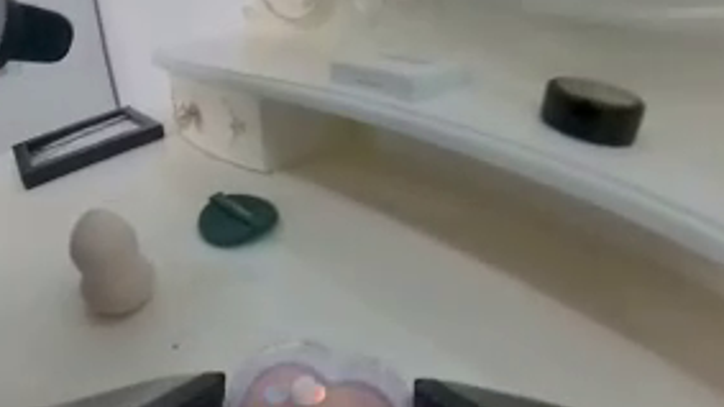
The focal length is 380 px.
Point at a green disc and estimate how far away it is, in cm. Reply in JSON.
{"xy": [239, 218], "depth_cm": 25.2}
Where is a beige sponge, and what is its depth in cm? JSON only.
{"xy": [103, 262], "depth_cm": 17.5}
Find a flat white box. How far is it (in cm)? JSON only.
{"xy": [395, 72], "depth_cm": 20.4}
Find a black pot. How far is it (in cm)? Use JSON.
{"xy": [594, 111], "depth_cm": 15.0}
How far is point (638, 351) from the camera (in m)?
0.158
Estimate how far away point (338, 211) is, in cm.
27.6
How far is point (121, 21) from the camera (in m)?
0.887
